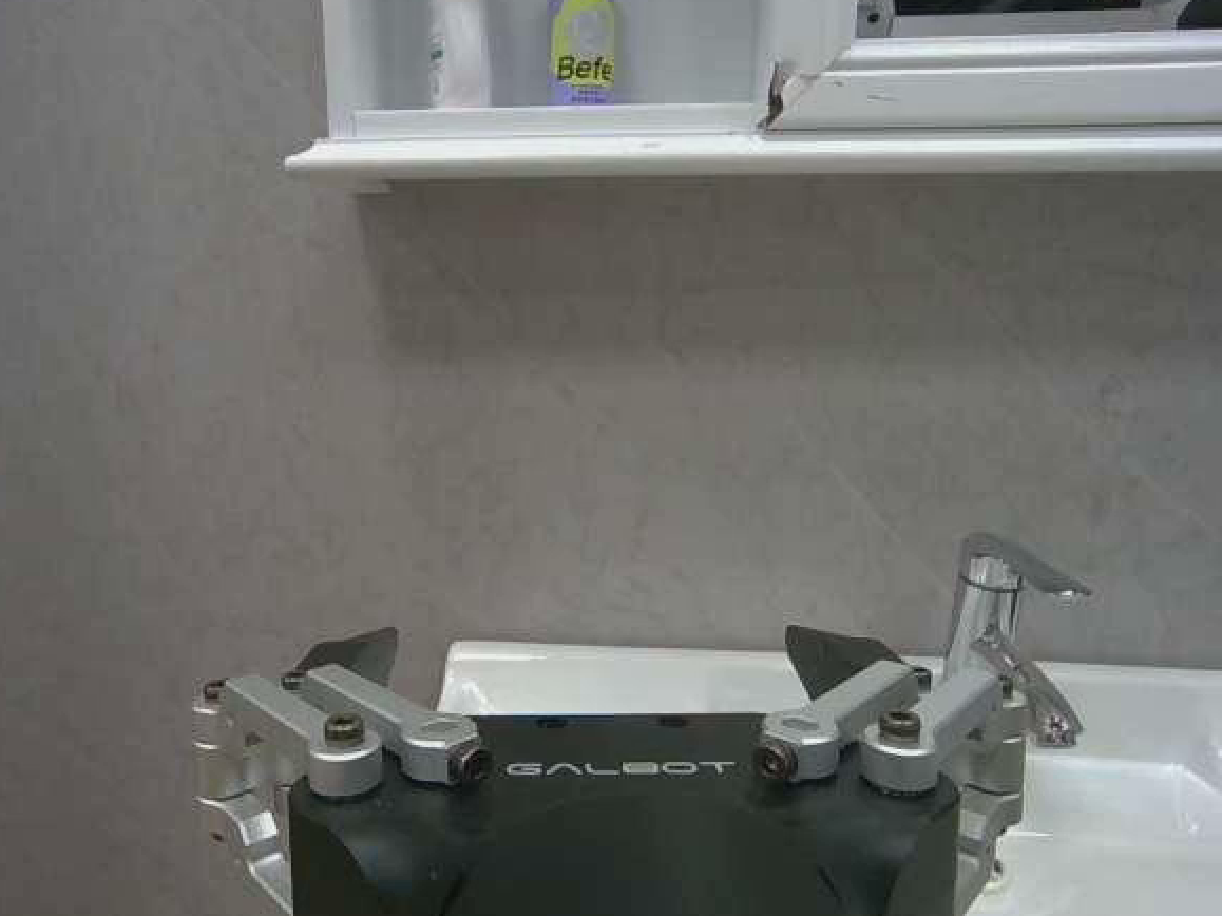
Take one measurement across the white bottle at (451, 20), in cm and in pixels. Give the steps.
Actual size ~ 3.6 cm
Edges: (430, 22), (485, 19)
Size in pixels = sqrt((485 - 430)**2 + (22 - 19)**2) = 55 px
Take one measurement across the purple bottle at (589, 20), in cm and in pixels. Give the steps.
Actual size ~ 3.9 cm
Edges: (554, 20), (615, 20)
Size in pixels = 615 - 554 = 61 px
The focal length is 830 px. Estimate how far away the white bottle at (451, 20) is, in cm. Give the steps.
Distance = focal length * actual size / size in pixels = 830 * 3.6 / 55 = 54.3 cm
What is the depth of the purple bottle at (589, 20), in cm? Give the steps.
Distance = focal length * actual size / size in pixels = 830 * 3.9 / 61 = 53.1 cm
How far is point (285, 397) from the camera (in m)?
0.677
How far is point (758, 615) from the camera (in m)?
0.672
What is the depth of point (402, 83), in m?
0.612
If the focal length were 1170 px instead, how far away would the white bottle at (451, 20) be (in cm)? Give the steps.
Distance = focal length * actual size / size in pixels = 1170 * 3.6 / 55 = 76.6 cm
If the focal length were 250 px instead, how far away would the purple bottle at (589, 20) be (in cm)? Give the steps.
Distance = focal length * actual size / size in pixels = 250 * 3.9 / 61 = 16.0 cm
